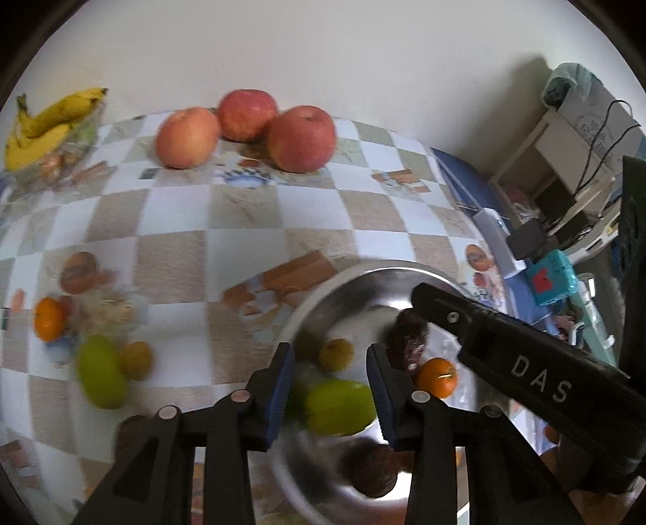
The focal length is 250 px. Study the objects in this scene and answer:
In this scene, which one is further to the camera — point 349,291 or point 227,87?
point 227,87

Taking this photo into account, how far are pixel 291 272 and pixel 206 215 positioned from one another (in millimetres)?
95

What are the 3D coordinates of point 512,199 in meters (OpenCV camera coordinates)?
(0.457, -0.209, 0.461)

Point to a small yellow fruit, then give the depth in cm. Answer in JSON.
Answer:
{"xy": [137, 359], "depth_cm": 12.2}

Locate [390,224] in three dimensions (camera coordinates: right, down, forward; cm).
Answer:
(6.8, -6.4, 25.7)

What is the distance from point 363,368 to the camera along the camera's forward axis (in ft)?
0.626

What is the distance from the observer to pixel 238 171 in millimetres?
238

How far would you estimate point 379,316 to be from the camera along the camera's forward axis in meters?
0.213

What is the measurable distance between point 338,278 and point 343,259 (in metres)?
0.046

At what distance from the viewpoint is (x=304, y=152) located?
0.230 m

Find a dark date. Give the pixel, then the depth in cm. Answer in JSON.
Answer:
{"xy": [410, 339], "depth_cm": 18.6}

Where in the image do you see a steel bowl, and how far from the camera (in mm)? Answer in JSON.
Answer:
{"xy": [363, 270], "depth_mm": 189}

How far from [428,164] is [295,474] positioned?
45.7cm

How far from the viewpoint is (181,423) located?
6.2 centimetres

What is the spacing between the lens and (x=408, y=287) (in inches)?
8.49

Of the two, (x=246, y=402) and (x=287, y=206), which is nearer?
(x=246, y=402)

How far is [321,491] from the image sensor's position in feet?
0.413

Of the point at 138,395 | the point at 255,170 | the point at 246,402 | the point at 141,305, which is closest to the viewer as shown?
the point at 246,402

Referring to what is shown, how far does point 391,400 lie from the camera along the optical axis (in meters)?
0.079

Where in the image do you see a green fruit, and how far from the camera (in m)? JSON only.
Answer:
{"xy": [340, 407], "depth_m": 0.138}

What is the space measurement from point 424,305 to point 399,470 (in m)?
0.123
